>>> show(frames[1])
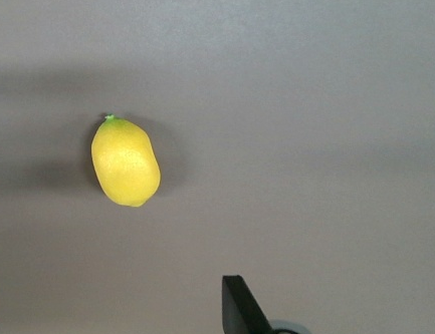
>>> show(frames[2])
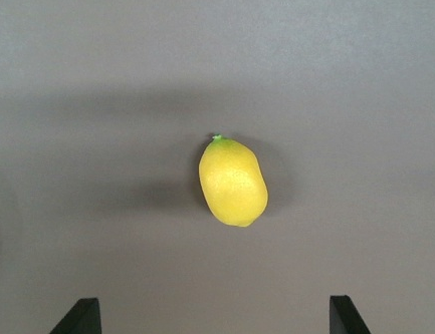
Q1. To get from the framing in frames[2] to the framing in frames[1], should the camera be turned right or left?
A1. right

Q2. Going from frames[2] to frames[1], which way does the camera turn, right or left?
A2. right

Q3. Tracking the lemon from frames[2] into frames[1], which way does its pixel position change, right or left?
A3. left

